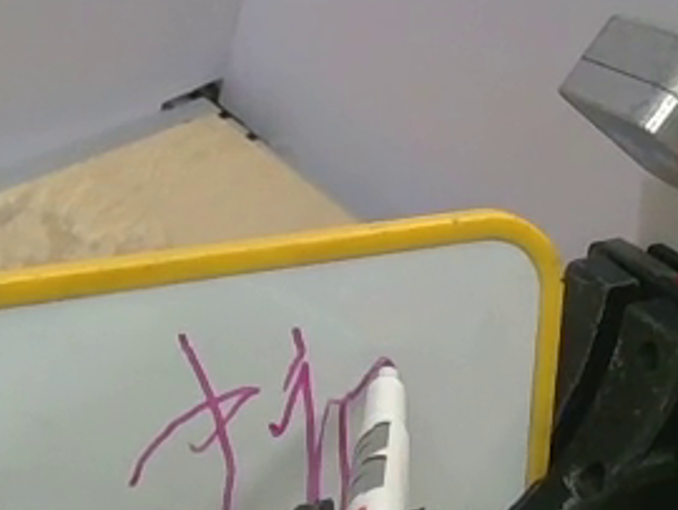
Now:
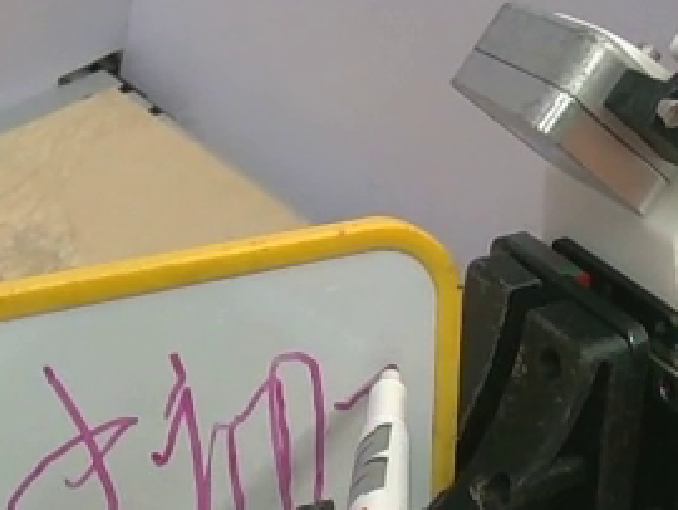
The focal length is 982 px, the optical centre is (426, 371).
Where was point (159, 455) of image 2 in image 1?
[276, 426]
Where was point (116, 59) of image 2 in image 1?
[216, 87]
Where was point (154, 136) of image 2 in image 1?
[250, 161]
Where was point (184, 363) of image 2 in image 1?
[305, 337]
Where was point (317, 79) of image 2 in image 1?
[408, 108]
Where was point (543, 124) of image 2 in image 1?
[650, 124]
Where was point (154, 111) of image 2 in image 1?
[250, 137]
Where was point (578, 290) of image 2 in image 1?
[675, 288]
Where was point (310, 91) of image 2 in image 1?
[400, 120]
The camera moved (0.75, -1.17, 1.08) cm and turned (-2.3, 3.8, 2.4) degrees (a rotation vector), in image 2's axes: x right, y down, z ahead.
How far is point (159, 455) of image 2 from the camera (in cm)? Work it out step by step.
Match in image 1: (276, 426)
Lens distortion: small
Corrected for the turn = (276, 426) rotated by (2.3, -3.8, -2.4) degrees = (211, 395)
Shift in y = 395 - 455 = -60 px
Pixels from centre = 395 - 371 = 24 px
Depth = (focal length * move down - pixels from centre * move ahead) / shift = (982 * (-1.17) - 24 * 1.08) / (-60) = (-1148.94 - 25.92) / (-60) = -1174.86 / (-60) = 19.6 cm
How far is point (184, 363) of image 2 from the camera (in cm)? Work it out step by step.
Match in image 1: (305, 337)
Lens distortion: small
Corrected for the turn = (305, 337) rotated by (2.3, -3.8, -2.4) degrees = (236, 303)
Shift in y = 303 - 363 = -60 px
Pixels from centre = 303 - 371 = -68 px
Depth = (focal length * move down - pixels from centre * move ahead) / shift = (982 * (-1.17) - (-68) * 1.08) / (-60) = (-1148.94 - (-73.44)) / (-60) = -1075.5 / (-60) = 17.9 cm
